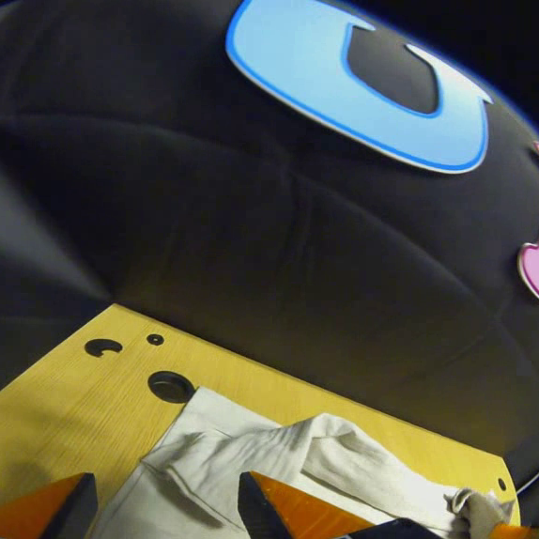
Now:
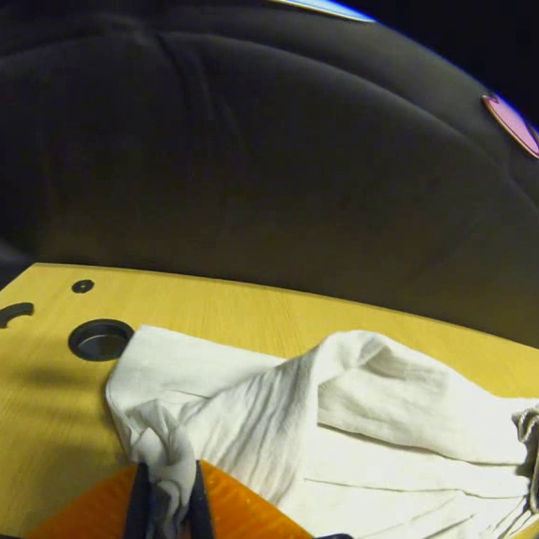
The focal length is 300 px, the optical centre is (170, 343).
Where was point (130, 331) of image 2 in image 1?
[190, 385]
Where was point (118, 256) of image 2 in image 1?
[185, 322]
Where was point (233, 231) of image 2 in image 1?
[278, 332]
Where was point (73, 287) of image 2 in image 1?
[148, 338]
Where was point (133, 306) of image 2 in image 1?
[192, 367]
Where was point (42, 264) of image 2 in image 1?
[121, 306]
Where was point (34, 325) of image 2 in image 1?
[120, 361]
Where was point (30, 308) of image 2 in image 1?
[117, 346]
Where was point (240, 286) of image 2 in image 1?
[266, 368]
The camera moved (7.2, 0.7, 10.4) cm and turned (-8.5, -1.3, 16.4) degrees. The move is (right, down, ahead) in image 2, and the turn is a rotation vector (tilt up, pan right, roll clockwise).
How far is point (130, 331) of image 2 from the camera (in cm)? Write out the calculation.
Same point in image 1: (190, 385)
Lens distortion: too large to triangulate
Depth by eye: about 24.5 cm
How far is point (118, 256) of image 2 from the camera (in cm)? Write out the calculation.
Same point in image 1: (185, 322)
Lens distortion: too large to triangulate
Depth by eye: about 31.2 cm
